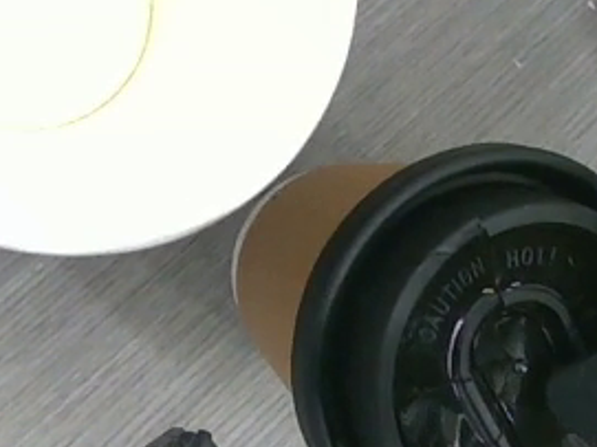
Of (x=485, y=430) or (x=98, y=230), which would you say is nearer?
(x=98, y=230)

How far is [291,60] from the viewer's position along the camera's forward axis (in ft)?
0.515

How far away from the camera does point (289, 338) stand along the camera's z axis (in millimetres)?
186

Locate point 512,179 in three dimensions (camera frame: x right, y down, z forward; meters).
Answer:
(0.043, -0.009, 0.174)

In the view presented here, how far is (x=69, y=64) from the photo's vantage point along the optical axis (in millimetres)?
216

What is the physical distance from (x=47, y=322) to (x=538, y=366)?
136mm

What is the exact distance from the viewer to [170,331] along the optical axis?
0.256 metres

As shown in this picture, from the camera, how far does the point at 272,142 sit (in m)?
0.148

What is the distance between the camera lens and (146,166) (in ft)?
0.546

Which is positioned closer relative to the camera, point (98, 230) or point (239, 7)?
point (98, 230)

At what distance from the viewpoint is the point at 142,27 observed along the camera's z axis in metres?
0.221

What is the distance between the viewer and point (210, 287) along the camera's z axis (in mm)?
258

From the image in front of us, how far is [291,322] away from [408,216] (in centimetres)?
3.7

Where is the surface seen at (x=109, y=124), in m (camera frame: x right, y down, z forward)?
(-0.042, -0.022, 0.208)

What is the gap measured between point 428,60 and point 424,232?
0.122 meters

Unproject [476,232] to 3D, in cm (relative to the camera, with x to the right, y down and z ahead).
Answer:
(3.4, 0.2, 16.2)

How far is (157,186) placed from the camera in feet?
0.496

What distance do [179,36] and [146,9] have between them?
0.020 m

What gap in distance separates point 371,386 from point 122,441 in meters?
0.120

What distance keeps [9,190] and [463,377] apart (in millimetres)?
87
